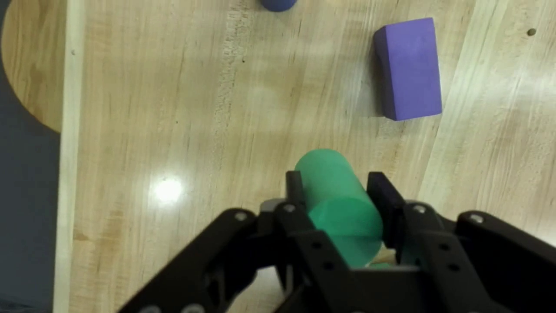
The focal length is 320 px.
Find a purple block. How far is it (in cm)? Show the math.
Location: (406, 38)
Endpoints: (402, 22), (414, 117)
Size in the image = √((414 − 402)² + (117 − 22)²) = 96 px
True size ≈ 7.5 cm
Depth = focal length × true size / size in the image = 320 × 7.5 / 96 = 25.0 cm
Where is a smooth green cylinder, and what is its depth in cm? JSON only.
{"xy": [344, 214], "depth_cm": 13.8}
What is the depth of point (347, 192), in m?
0.141
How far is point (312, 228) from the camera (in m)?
0.112
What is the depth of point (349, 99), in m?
0.301
